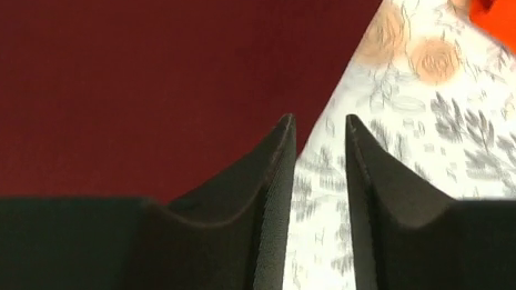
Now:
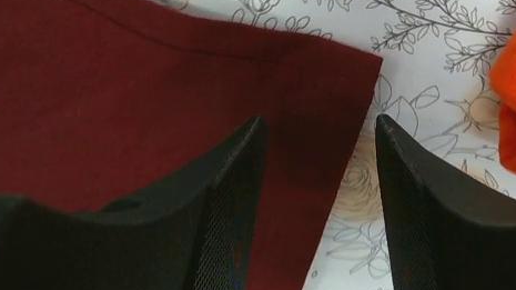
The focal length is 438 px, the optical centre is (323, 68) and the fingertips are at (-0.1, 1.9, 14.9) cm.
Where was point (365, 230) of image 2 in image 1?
[373, 72]
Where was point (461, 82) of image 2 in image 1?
out of view
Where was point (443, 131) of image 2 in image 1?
[433, 7]
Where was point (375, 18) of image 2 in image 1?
out of view
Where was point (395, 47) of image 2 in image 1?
out of view
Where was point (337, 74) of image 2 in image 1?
out of view
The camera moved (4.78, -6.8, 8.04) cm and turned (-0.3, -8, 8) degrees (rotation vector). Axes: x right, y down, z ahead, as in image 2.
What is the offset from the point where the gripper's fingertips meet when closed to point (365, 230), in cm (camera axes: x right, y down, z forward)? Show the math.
In image 1: (373, 72)
Lens distortion: small
Without the rotation = (373, 72) rotated by (0.3, 8, -8) degrees = (436, 58)
Shift in y = 58 - 230 = -172 px
Pixels from centre = 58 - 68 = -10 px
Depth = (focal length · move down - pixels from centre · move ahead) / shift = (438 · (-6.8) - (-10) · 8.04) / (-172) = (-2978.4 - (-80.4)) / (-172) = -2898 / (-172) = 16.8 cm
Right of the camera = (x - centre x) · depth / focal length = (365 - 323) · 16.8 / 438 = 1.6 cm
Down from the camera = (y - centre y) · depth / focal length = (230 - 68) · 16.8 / 438 = 6.2 cm
Offset = (right, down, depth) - fingertips = (1.6, 6.2, 16.8) - (-0.1, 1.9, 14.9) = (1.7, 4.3, 1.9) cm
Between the fingers? no
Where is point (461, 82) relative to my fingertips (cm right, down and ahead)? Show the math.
In image 1: out of view, so can't triangulate
Depth by eye ≈ 15.2 cm
Right of the camera = (x - centre x) · depth / focal length = (461 - 323) · 15.2 / 438 = 4.8 cm
Down from the camera = (y - centre y) · depth / focal length = (82 - 68) · 15.2 / 438 = 0.5 cm
Offset = (right, down, depth) - fingertips = (4.8, 0.5, 15.2) - (-0.1, 1.9, 14.9) = (4.9, -1.4, 0.3) cm
Between the fingers? maybe
